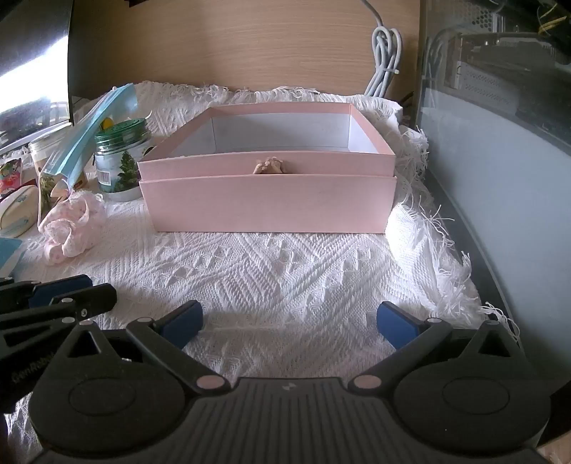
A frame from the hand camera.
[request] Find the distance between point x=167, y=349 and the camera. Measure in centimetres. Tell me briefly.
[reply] From the lens, point x=167, y=349 is about 6.7 centimetres away.
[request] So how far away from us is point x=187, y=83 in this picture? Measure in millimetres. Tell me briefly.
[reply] The camera is separated from point x=187, y=83 by 379 millimetres.
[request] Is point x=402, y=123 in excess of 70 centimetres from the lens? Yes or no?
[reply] no
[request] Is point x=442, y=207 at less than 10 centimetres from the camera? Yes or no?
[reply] no
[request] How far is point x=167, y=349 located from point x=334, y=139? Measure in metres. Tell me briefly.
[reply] The straight-line distance between point x=167, y=349 and point x=334, y=139 is 0.335 metres.
